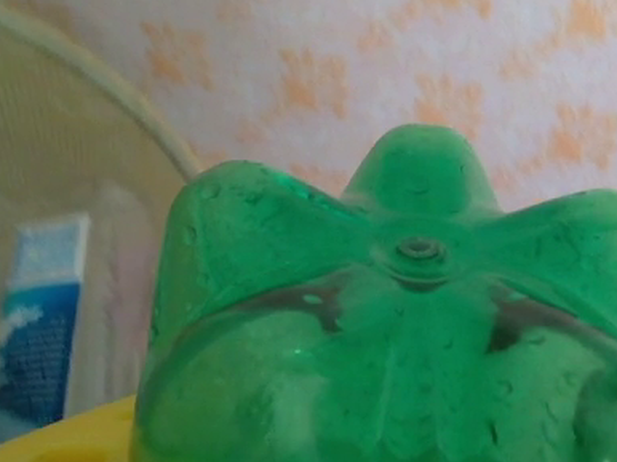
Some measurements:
The horizontal direction the blue label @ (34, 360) must move in the image to reach the green bottle is right.
Pushing the green bottle to the blue label moves it, in depth from the camera, farther
